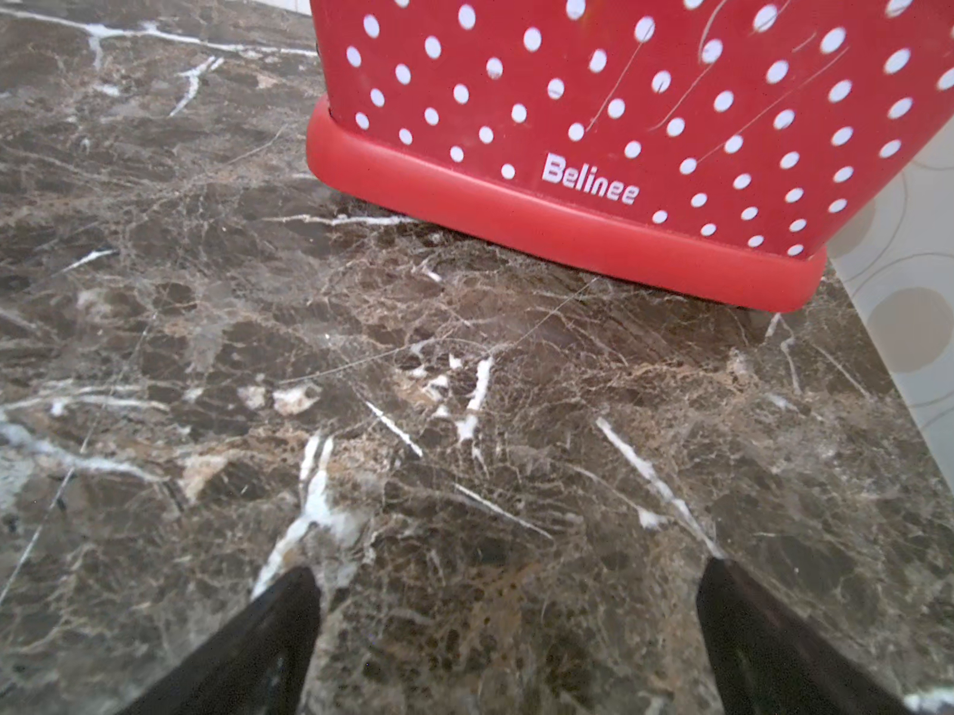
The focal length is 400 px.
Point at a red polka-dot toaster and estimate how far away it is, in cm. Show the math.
Pixel: (663, 145)
Endpoints: (307, 155), (913, 155)
Span in pixels = 913 - 307 = 606 px
True span ≈ 25.9 cm
Depth = focal length × true span / span in pixels = 400 × 25.9 / 606 = 17.1 cm
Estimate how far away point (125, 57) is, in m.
0.246
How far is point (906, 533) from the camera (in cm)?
17.6
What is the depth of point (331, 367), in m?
0.165
